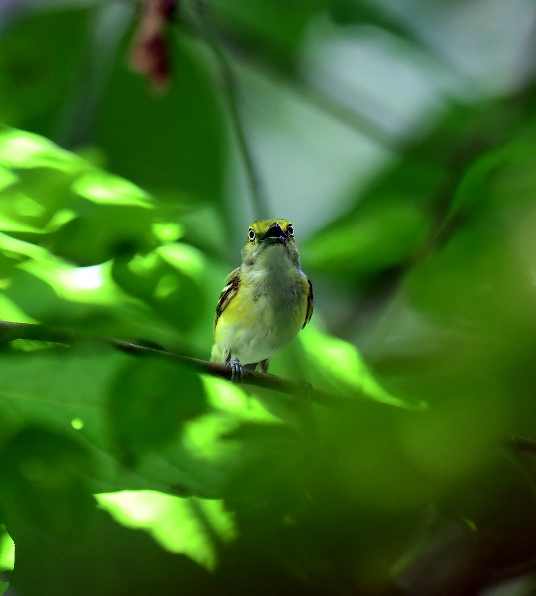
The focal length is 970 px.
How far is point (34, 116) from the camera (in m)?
0.55
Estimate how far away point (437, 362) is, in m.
0.30
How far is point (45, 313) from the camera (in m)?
0.35
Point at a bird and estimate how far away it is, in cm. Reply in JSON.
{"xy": [262, 300], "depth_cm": 49.6}
